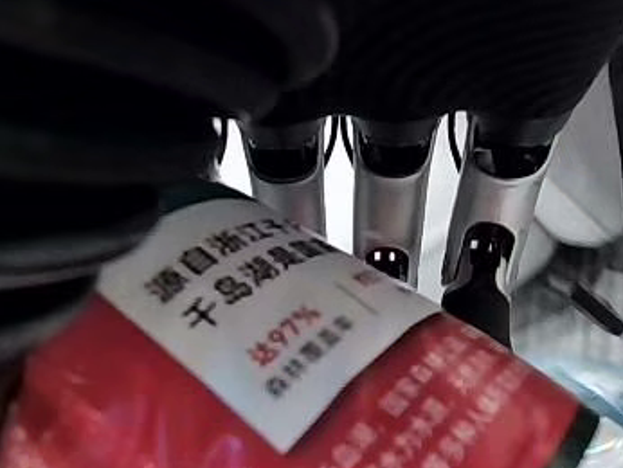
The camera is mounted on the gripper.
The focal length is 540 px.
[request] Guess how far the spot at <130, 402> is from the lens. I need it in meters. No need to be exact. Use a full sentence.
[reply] The spot at <130, 402> lies at roughly 0.07 meters from the camera.
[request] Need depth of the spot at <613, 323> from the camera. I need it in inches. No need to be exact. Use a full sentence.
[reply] Looking through the camera, the spot at <613, 323> is about 24 inches away.
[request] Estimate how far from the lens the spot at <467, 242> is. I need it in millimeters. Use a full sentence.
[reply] From the viewpoint of this photo, the spot at <467, 242> is 131 millimeters away.
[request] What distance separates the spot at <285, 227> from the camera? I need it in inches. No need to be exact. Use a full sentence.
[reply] The camera is separated from the spot at <285, 227> by 4 inches.
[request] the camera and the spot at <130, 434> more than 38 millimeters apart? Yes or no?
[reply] Yes.
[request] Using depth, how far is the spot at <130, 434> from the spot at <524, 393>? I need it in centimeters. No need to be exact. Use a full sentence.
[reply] The estimated distance from the spot at <524, 393> to the spot at <130, 434> is 5 centimeters.
